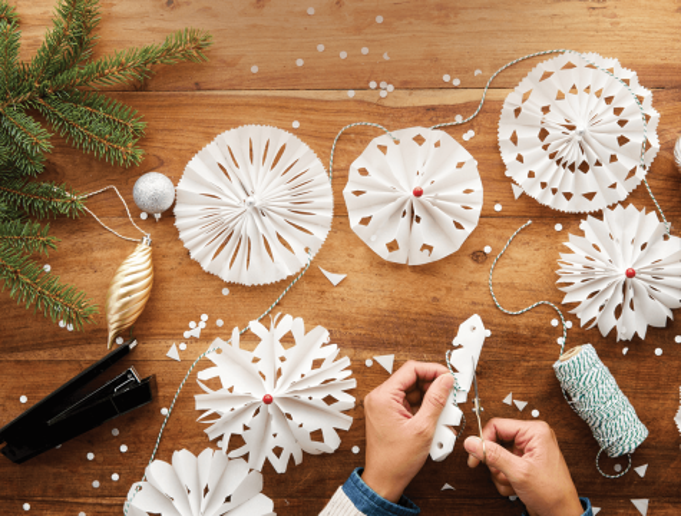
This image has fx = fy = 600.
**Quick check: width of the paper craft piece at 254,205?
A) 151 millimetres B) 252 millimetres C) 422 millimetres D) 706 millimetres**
A)

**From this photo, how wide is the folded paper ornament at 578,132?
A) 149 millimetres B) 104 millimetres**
A)

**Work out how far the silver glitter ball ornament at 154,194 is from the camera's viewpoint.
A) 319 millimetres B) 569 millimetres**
B)

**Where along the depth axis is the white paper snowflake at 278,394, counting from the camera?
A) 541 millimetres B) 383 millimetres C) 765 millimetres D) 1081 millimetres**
A)

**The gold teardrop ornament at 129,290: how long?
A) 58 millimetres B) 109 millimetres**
B)

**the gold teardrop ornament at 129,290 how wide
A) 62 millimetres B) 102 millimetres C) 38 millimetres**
C)

